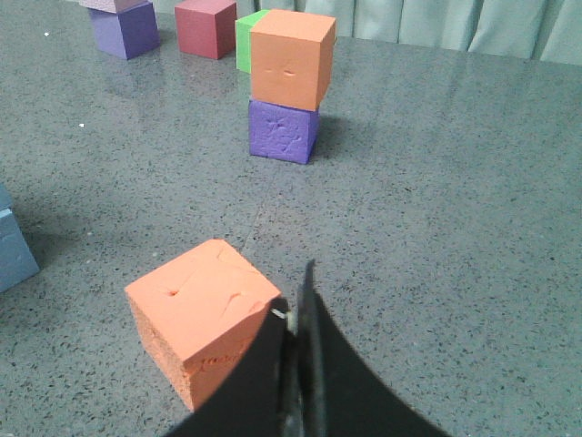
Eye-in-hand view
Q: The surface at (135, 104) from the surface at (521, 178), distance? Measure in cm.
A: Around 41.6 centimetres.
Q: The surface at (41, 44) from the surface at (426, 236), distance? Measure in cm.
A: Around 58.2 centimetres.
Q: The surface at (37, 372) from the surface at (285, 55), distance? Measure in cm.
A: Around 28.7 centimetres.
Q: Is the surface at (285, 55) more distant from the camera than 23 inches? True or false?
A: false
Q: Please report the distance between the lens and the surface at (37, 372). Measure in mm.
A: Roughly 269 millimetres from the viewpoint.
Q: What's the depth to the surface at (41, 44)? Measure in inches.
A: I'd say 24.8 inches.
